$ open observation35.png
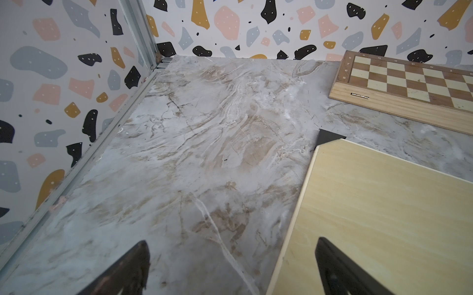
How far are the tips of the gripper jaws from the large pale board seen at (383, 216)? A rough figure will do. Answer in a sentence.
The gap from the gripper tips to the large pale board seen at (383, 216) is around 7 inches.

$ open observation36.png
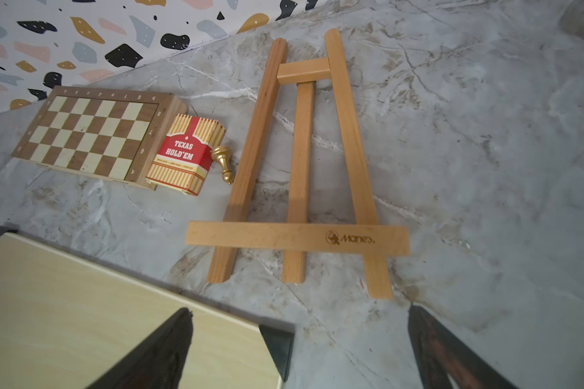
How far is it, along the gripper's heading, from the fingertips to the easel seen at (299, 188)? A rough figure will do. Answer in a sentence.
The forward offset of the easel seen at (299, 188) from the gripper's fingertips along the gripper's axis is 6 inches.

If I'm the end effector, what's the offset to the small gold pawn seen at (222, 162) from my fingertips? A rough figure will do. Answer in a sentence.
The gripper-frame move from the fingertips to the small gold pawn seen at (222, 162) is 4 inches to the left, 0 inches up and 7 inches forward.

